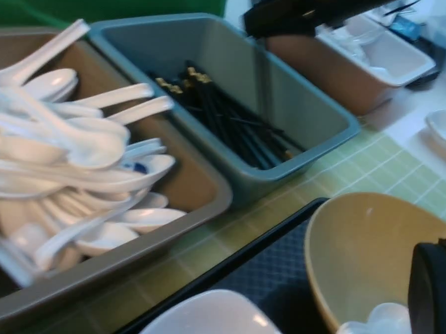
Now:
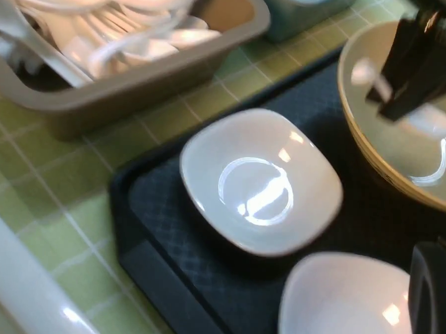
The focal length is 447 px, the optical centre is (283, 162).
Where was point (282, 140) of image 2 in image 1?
[243, 323]
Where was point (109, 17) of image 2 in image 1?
[65, 200]
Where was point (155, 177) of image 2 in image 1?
out of view
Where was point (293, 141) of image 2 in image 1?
[255, 324]
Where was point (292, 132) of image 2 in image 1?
[254, 315]
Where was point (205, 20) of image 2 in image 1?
[166, 194]
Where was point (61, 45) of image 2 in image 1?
[8, 231]
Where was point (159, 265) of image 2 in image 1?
out of view
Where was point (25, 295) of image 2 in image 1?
out of view
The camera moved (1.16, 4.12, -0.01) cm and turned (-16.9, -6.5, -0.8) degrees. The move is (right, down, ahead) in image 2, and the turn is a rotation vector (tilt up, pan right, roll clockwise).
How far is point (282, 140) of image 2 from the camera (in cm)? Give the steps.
In image 1: (243, 323)
Lens distortion: small
With the camera's turn undone = (243, 323) rotated by (16.9, 6.5, 0.8) degrees = (294, 184)
Parallax in y = 184 − 140 = 44 px
Pixels from centre = 184 − 162 = 22 px
Depth = (focal length × move down − pixels from centre × move ahead) / parallax = (447 × 4.12 − 22 × (-0.01)) / 44 = (1841.64 − (-0.22)) / 44 = 1841.86 / 44 = 41.9 cm
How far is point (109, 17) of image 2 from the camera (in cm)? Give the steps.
In image 1: (65, 200)
Lens distortion: small
With the camera's turn undone = (65, 200) rotated by (16.9, 6.5, 0.8) degrees = (122, 65)
Parallax in y = 65 − 17 = 48 px
Pixels from centre = 65 − 162 = -97 px
Depth = (focal length × move down − pixels from centre × move ahead) / parallax = (447 × 4.12 − (-97) × (-0.01)) / 48 = (1841.64 − 0.97) / 48 = 1840.67 / 48 = 38.3 cm
